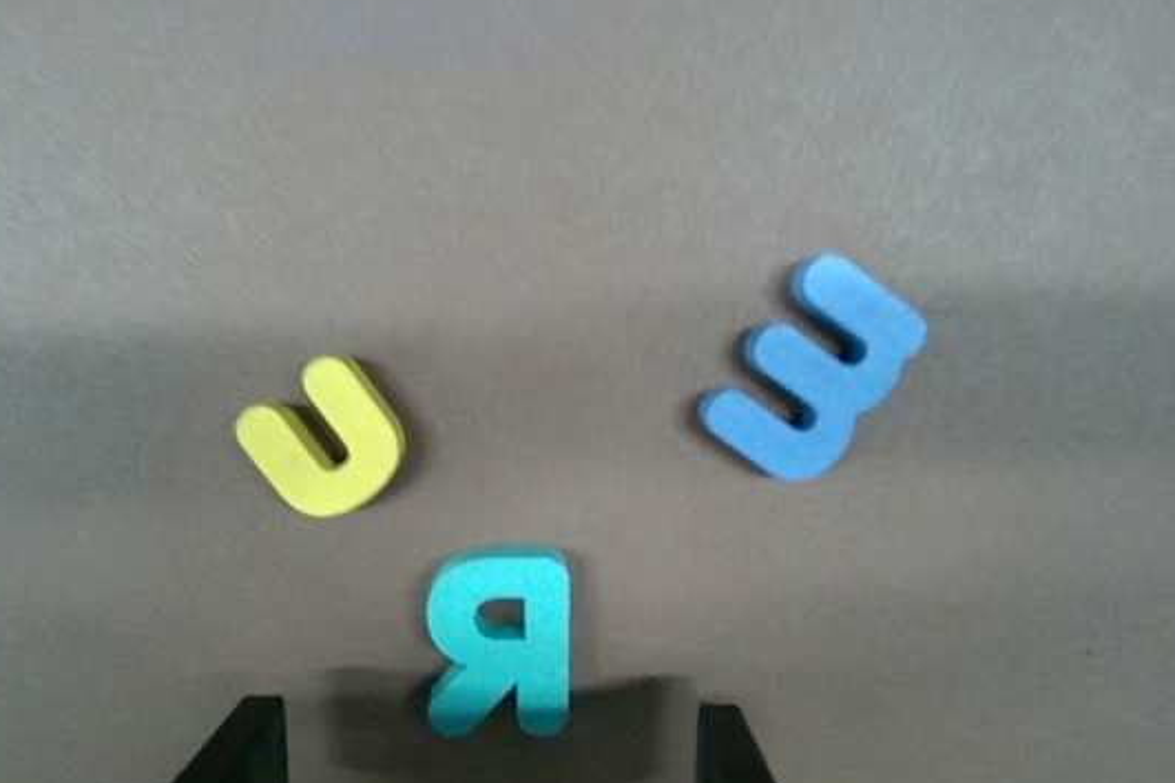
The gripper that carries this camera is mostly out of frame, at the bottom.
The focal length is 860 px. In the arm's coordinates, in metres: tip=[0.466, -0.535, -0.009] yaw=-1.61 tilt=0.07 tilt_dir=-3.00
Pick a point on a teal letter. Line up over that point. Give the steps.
Teal letter: at (498, 642)
Where the gripper would land: (491, 754)
Offset right in the picture ≈ 0.003 m
Offset up in the picture ≈ 0.026 m
Picture right, in the arm's axes = (cos(yaw), sin(yaw)) = (cos(-1.61), sin(-1.61)) = (-0.039, -0.999)
Picture up, in the arm's axes = (-sin(yaw), cos(yaw)) = (0.999, -0.039)
Move = offset right × picture right + offset up × picture up = 0.003 × (-0.039, -0.999) + 0.026 × (0.999, -0.039) = (0.026, -0.004) m
New position = tip + move = (0.466, -0.535) + (0.026, -0.004) = (0.492, -0.539) m
Distance to move = √(0.026² + (-0.004)²) = 0.026 m
Already lined up (within 0.02 m)? 0.026 ≥ 0.02, so no
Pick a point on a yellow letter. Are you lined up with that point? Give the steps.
Yellow letter: at (350, 476)
Where the gripper would land: (491, 754)
Offset right in the picture ≈ -0.022 m
Offset up in the picture ≈ 0.057 m
Picture right, in the arm's axes = (cos(yaw), sin(yaw)) = (cos(-1.61), sin(-1.61)) = (-0.039, -0.999)
Picture up, in the arm's axes = (-sin(yaw), cos(yaw)) = (0.999, -0.039)
Move = offset right × picture right + offset up × picture up = -0.022 × (-0.039, -0.999) + 0.057 × (0.999, -0.039) = (0.058, 0.020) m
New position = tip + move = (0.466, -0.535) + (0.058, 0.020) = (0.524, -0.515) m
Distance to move = √(0.058² + 0.020²) = 0.061 m
Lined up (within 0.02 m)? 0.061 ≥ 0.02, so no
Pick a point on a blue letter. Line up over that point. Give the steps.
Blue letter: at (815, 366)
Where the gripper would land: (491, 754)
Offset right in the picture ≈ 0.058 m
Offset up in the picture ≈ 0.075 m
Picture right, in the arm's axes = (cos(yaw), sin(yaw)) = (cos(-1.61), sin(-1.61)) = (-0.039, -0.999)
Picture up, in the arm's axes = (-sin(yaw), cos(yaw)) = (0.999, -0.039)
Move = offset right × picture right + offset up × picture up = 0.058 × (-0.039, -0.999) + 0.075 × (0.999, -0.039) = (0.073, -0.061) m
New position = tip + move = (0.466, -0.535) + (0.073, -0.061) = (0.539, -0.596) m
Distance to move = √(0.073² + (-0.061)²) = 0.095 m
Already lined up (within 0.02 m)? 0.095 ≥ 0.02, so no
